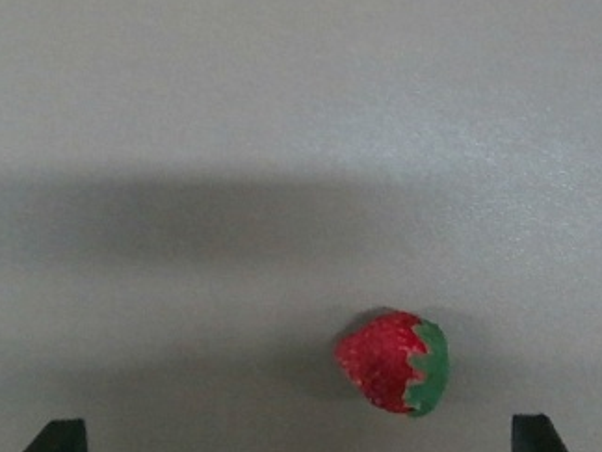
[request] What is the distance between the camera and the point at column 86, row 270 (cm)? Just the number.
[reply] 26
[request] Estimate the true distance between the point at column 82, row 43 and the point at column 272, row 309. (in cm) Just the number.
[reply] 11
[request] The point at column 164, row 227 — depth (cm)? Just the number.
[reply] 25
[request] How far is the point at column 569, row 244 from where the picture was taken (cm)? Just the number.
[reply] 24
